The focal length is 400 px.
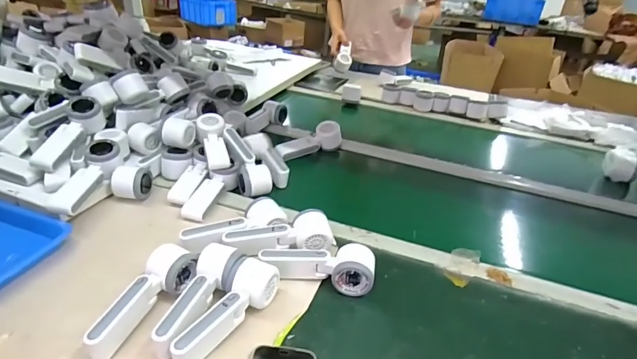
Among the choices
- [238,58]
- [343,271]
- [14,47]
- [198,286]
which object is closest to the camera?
[198,286]

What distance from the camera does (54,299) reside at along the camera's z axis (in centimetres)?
52.6

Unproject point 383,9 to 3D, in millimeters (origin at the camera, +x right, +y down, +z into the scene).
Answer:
(262, -681, 1594)

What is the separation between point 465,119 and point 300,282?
90.1cm

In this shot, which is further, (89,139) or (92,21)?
(92,21)

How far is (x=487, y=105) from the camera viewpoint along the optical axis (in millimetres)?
1239

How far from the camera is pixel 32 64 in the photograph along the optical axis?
0.90 meters

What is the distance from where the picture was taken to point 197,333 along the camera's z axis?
1.491 feet

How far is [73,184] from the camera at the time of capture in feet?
2.19

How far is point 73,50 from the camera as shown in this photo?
87.7 cm

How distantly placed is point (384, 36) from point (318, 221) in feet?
4.01

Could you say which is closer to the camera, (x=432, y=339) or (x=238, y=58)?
(x=432, y=339)

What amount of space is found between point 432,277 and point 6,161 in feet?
2.49

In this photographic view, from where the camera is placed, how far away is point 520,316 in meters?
0.56

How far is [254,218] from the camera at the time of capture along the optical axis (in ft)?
2.13

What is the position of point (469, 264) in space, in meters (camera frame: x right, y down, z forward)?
(0.246, 0.137, 0.646)

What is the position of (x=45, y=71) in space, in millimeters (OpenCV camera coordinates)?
(-612, -243, 891)

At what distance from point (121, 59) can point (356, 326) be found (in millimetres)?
912

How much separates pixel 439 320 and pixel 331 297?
0.15 m

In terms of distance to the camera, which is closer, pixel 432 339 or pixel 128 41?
pixel 432 339

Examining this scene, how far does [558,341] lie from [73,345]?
612 millimetres

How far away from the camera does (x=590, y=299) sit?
60.1 cm

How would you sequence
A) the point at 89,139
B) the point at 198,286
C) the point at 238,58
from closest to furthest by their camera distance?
the point at 198,286
the point at 89,139
the point at 238,58
